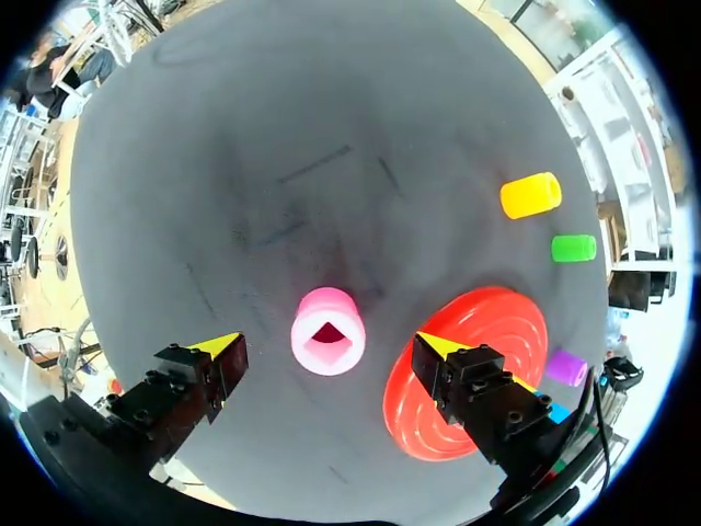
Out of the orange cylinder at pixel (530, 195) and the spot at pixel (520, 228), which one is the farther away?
the spot at pixel (520, 228)
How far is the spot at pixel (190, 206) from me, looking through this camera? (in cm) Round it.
14 cm
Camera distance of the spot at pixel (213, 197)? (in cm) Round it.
15 cm
